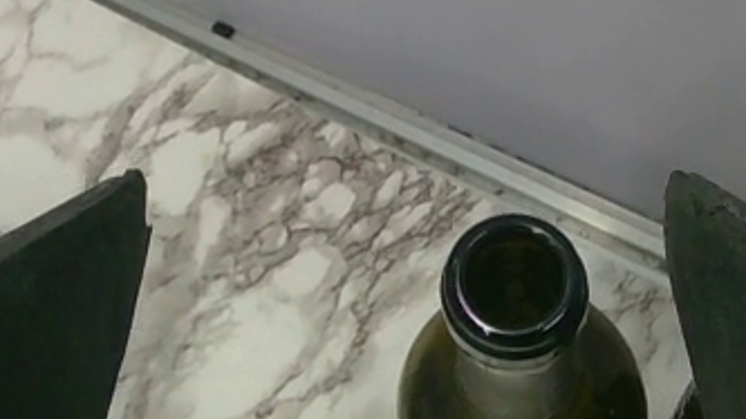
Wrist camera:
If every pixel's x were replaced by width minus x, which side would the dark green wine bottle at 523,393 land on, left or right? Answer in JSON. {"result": "left"}
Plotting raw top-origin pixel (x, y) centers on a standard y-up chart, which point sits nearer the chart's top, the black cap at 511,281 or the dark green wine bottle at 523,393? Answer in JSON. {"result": "the dark green wine bottle"}
